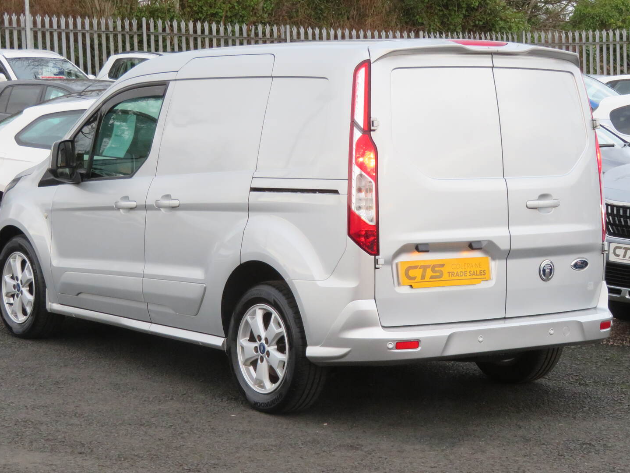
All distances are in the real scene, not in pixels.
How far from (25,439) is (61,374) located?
1325 mm

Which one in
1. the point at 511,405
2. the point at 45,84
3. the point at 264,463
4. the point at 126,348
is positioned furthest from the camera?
the point at 45,84

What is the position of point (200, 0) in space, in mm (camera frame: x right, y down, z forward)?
(-3085, -6334, 26654)

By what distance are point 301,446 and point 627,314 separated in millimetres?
4060

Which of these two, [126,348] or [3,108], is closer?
[126,348]

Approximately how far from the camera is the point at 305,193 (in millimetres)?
4754

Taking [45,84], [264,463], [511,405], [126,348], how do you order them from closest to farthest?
[264,463] → [511,405] → [126,348] → [45,84]

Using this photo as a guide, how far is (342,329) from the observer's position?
15.1 ft

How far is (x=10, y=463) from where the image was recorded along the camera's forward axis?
4.35 metres

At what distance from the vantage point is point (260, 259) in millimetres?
4958

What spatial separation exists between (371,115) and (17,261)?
11.4 ft

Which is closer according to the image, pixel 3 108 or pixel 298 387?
pixel 298 387

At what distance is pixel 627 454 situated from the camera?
4514mm

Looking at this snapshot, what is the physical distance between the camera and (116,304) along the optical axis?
613cm

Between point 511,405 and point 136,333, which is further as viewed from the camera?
point 136,333

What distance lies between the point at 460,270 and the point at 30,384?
8.67ft

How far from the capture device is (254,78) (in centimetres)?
524

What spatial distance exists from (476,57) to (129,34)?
18697mm

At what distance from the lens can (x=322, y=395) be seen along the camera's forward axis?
18.2ft

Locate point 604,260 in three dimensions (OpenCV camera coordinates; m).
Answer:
(1.52, 0.12, 5.19)

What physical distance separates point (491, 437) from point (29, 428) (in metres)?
2.25

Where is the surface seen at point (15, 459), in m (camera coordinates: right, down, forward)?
(-1.33, 0.99, 4.40)

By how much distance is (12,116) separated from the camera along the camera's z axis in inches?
425
